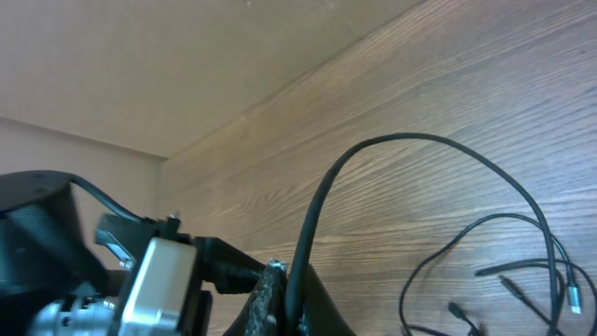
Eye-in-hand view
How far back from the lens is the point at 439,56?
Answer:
501 mm
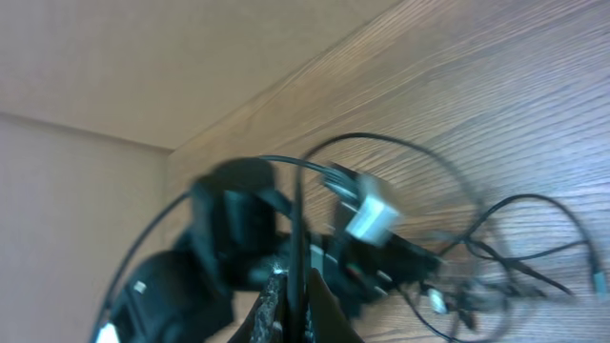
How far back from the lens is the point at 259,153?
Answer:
764 mm
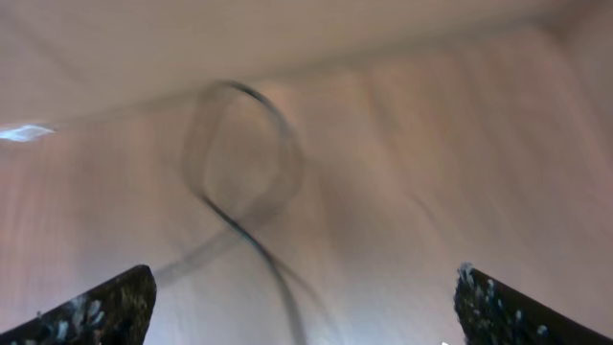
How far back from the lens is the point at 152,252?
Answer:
357 mm
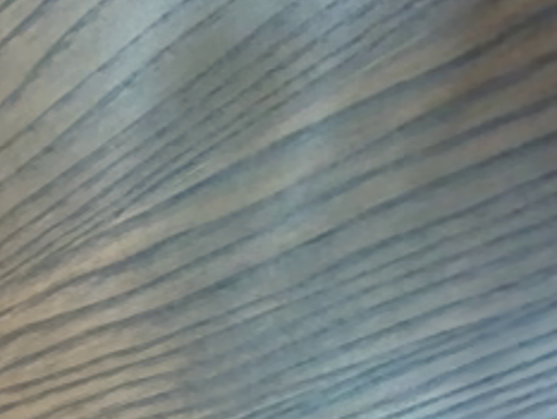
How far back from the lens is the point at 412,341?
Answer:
224 mm
